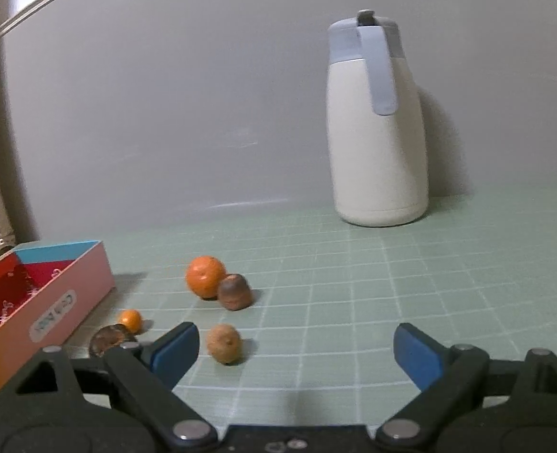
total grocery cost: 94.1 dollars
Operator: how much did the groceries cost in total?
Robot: the groceries cost 94.1 dollars.
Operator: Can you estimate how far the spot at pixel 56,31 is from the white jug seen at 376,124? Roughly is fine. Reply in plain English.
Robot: About 69cm, straight-line.
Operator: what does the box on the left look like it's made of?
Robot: cardboard, by the look of it
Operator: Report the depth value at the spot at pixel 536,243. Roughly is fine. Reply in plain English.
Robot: Roughly 32cm from the viewpoint.
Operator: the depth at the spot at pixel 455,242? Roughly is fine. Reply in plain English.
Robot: I'd say 37cm.
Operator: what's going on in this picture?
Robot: a gripper with blue pads is held over a pale green tabletop with some small round fruit-like items, a pink box on the left and a tall white jug at the back.
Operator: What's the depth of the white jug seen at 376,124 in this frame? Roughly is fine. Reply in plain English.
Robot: The camera is 40cm from the white jug seen at 376,124.
